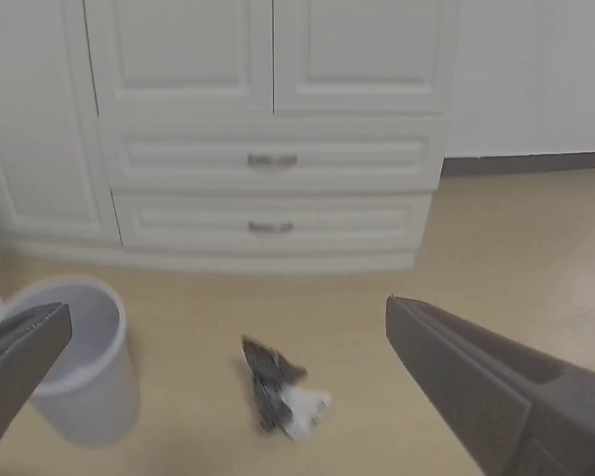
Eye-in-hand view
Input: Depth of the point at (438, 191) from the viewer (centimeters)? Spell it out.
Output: One hundred thirty-seven centimetres.
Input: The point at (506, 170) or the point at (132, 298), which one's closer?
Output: The point at (132, 298).
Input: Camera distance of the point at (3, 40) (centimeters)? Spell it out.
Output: Fifty-one centimetres.
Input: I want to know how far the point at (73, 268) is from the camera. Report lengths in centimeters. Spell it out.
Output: Eighty-nine centimetres.
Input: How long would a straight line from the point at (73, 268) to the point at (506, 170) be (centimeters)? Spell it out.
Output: One hundred seventy-five centimetres.
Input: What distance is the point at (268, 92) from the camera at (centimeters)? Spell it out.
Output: Sixty-six centimetres.
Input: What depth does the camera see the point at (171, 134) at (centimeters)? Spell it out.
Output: Sixty-nine centimetres.
